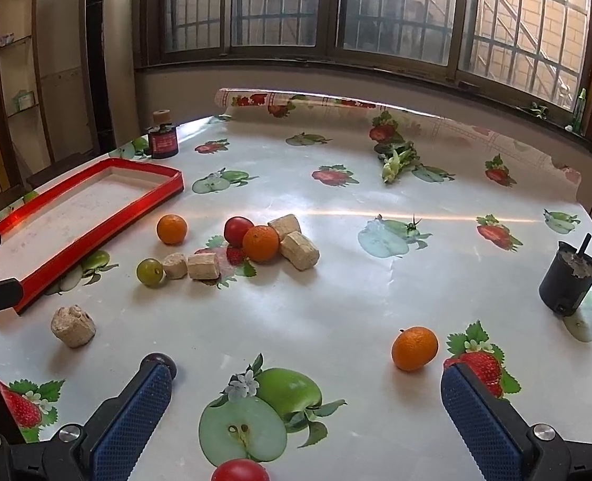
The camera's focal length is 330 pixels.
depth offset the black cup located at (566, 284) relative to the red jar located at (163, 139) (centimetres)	-31.0
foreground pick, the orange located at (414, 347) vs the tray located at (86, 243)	orange
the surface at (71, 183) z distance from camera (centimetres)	45.5
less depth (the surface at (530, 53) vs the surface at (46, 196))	surface at (46, 196)
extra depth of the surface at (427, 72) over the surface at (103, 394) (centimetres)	106.1
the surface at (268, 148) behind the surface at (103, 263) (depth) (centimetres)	30.2
